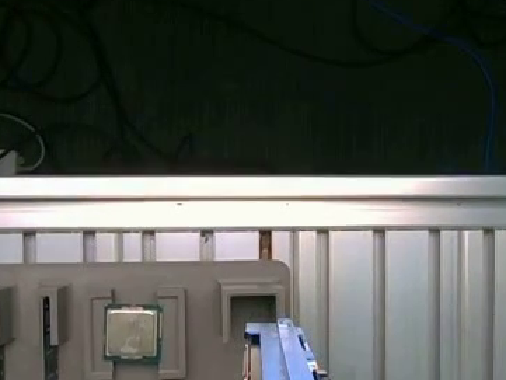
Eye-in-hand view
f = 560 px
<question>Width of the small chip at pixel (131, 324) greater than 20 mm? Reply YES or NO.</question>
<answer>YES.</answer>
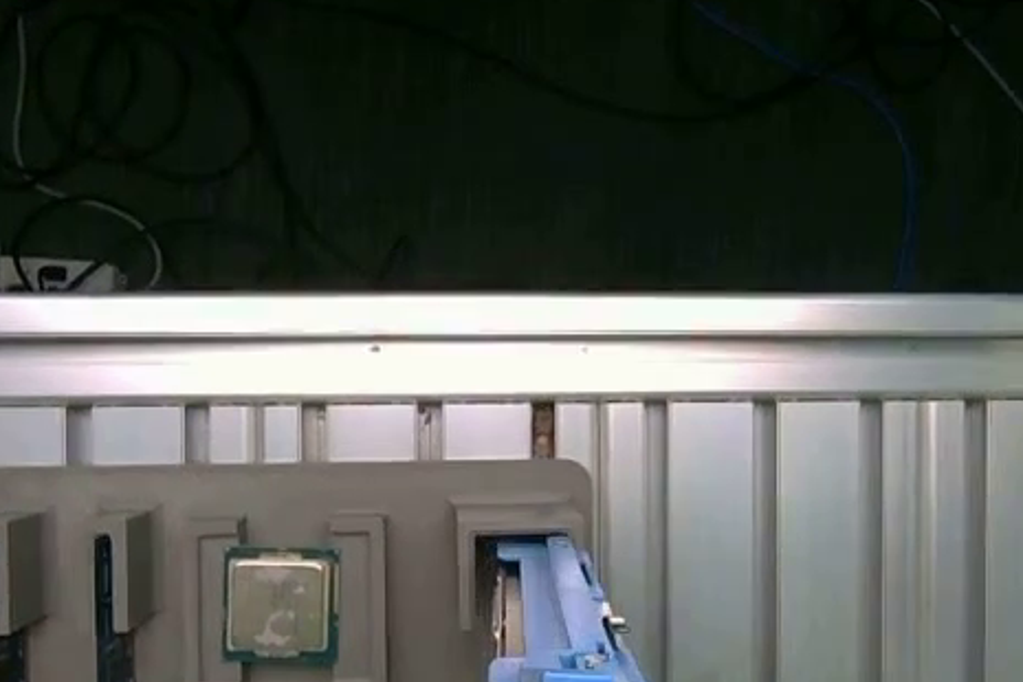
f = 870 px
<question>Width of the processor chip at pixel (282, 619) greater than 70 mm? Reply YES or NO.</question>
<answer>NO.</answer>
